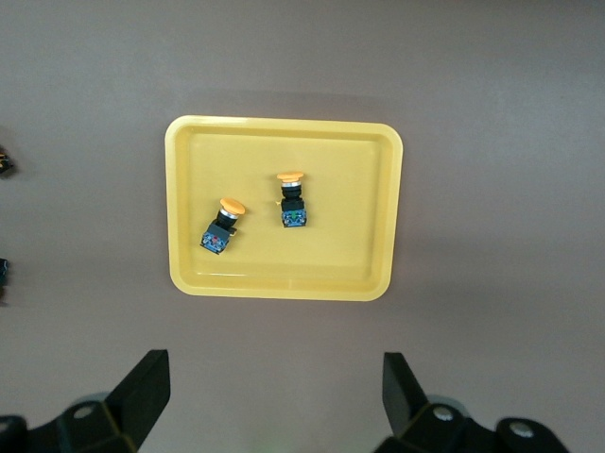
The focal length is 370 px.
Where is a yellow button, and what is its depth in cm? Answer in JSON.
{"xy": [230, 205], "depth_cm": 52.7}
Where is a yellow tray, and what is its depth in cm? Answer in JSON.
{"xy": [335, 259], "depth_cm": 57.7}
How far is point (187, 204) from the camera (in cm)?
55.1
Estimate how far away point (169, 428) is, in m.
0.640
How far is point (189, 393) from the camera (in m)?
0.625
